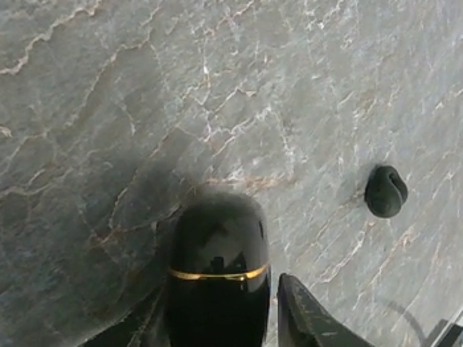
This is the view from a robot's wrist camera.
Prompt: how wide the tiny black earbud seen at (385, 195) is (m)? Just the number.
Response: 0.019

